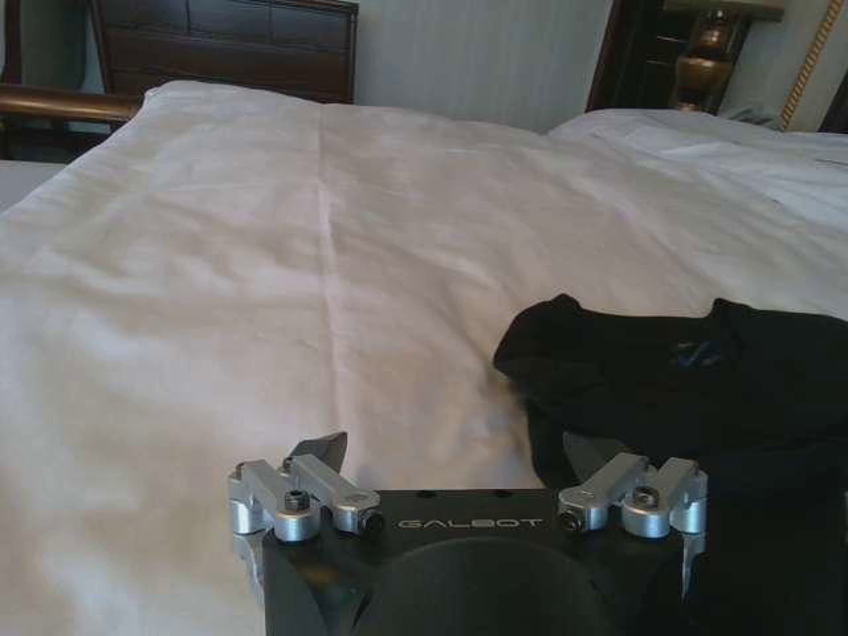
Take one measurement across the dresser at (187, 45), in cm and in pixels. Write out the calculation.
True span ~ 113.0 cm
Edges: (97, 42), (354, 52)
Apparent span = sqrt((354 - 97)**2 + (52 - 42)**2) = 257 px
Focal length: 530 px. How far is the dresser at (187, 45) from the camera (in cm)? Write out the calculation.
Distance from the camera = focal length * true span / apparent span = 530 * 113.0 / 257 = 233.0 cm
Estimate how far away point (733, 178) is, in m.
0.964
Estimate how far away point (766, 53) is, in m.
2.107
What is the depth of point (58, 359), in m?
0.275
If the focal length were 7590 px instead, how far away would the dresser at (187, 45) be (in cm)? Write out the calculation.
Distance from the camera = focal length * true span / apparent span = 7590 * 113.0 / 257 = 3337.2 cm
